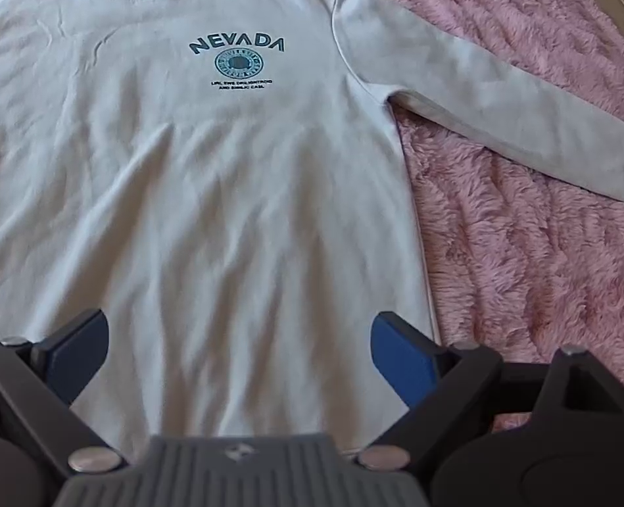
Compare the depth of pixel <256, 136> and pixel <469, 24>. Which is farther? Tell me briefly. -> Probably pixel <469, 24>.
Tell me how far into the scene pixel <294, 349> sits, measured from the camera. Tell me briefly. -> Around 348 millimeters.
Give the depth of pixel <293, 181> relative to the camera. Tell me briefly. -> 410 millimeters.
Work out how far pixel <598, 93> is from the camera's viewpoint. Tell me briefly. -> Close to 561 millimeters.
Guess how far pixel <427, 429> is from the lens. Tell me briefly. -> Roughly 71 millimeters from the viewpoint.
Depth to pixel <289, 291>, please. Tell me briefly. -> About 365 millimeters from the camera.
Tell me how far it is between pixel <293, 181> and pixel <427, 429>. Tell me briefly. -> approx 352 millimeters
